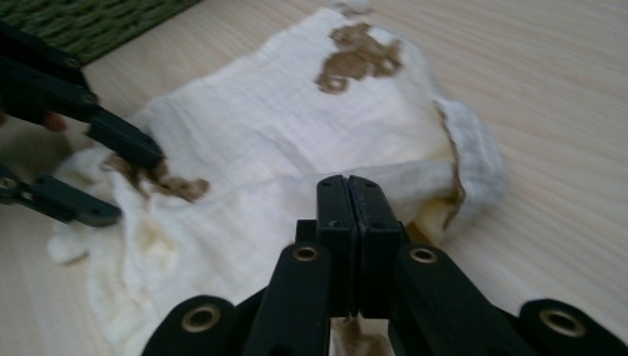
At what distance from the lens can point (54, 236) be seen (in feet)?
0.62

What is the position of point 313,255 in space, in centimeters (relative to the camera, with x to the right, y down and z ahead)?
(0.0, 1.7, 7.0)

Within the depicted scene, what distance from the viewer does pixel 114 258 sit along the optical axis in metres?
0.17

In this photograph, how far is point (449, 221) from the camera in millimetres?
134

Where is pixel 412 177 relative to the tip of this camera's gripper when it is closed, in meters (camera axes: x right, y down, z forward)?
(0.031, -0.007, 0.016)

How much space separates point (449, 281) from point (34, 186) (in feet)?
0.61

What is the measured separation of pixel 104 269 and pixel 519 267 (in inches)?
8.13

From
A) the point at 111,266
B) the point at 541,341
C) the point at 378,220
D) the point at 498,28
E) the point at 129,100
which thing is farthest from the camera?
the point at 129,100

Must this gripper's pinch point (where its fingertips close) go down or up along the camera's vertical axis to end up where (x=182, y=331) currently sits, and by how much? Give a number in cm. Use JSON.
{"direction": "down", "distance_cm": 1.9}

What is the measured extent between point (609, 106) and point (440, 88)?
0.296ft

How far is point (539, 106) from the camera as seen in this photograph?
0.19m

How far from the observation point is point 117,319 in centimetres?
15.7

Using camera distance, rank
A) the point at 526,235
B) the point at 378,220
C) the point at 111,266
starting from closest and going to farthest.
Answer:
the point at 378,220
the point at 526,235
the point at 111,266

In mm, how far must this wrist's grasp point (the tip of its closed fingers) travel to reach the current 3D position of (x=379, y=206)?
29

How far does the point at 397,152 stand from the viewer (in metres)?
0.18

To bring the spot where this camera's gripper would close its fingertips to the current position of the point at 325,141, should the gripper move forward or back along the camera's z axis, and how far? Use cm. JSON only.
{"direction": "forward", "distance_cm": 8.4}

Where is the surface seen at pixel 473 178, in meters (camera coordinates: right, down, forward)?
(0.062, 0.000, 0.125)

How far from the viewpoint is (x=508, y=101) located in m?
0.19

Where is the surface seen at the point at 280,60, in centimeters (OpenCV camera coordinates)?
(-2.5, -9.0, 24.6)

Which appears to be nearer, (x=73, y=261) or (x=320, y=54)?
(x=73, y=261)

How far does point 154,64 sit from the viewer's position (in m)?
0.27

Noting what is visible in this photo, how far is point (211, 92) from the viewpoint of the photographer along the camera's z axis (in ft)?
0.78

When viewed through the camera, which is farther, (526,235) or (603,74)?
(603,74)

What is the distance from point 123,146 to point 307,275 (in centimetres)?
17.0

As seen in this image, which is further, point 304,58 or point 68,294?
point 304,58

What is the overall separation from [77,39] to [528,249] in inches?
13.99

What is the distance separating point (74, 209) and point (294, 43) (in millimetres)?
186
